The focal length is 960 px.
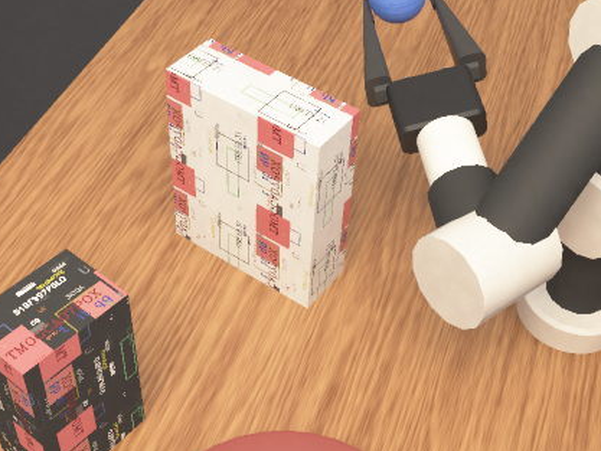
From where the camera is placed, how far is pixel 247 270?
0.919 m

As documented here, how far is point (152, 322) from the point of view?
879mm

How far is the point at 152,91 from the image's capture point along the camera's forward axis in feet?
3.648

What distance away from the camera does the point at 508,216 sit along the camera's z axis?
27.18 inches

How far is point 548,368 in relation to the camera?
33.81 inches

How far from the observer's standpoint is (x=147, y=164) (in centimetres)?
102.5

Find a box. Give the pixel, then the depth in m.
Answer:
[261,169], 0.814 m

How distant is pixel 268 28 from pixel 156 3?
0.151 meters

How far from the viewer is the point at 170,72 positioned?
0.812m

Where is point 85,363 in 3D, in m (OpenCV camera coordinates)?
(-0.153, 0.098, 0.693)

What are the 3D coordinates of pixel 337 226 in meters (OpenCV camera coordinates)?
(0.034, 0.001, 0.866)

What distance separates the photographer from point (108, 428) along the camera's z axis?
0.766 m

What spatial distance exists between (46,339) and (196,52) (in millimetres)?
296
